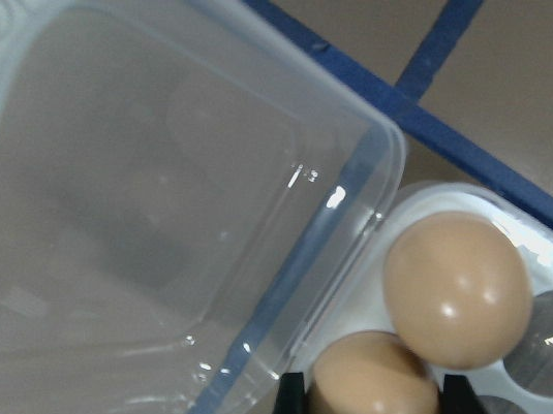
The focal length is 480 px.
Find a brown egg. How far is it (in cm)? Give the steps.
Location: (372, 394)
Opposite edges: (309, 408), (438, 408)
Apparent span = 438 − 309 = 129 px
True span ≈ 3.6 cm
Depth = focal length × true span ÷ apparent span = 480 × 3.6 ÷ 129 = 13.4 cm
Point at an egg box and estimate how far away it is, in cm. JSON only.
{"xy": [195, 224], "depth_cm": 17.4}
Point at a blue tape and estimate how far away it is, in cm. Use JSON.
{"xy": [455, 18], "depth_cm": 15.6}
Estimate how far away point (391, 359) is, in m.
0.14
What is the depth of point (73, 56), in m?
0.16
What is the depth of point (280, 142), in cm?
16.7
